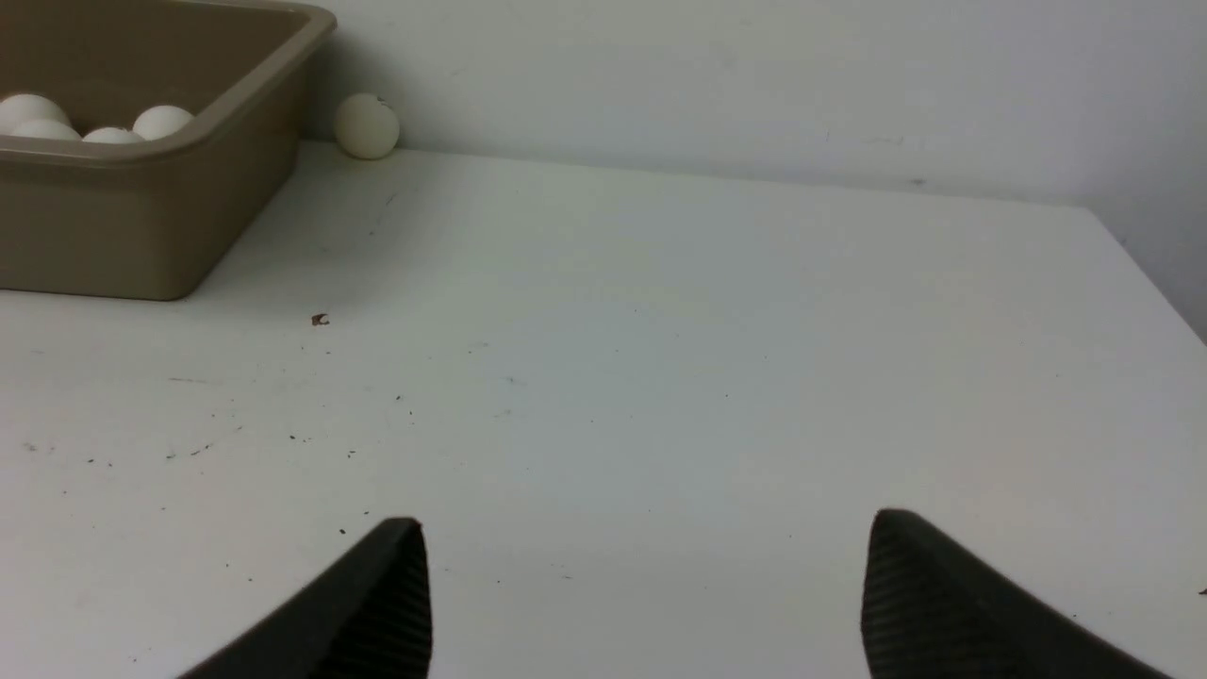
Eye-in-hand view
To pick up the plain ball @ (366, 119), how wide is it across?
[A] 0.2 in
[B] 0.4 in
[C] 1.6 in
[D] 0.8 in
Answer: C
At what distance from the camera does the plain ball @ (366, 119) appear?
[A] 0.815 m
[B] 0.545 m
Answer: B
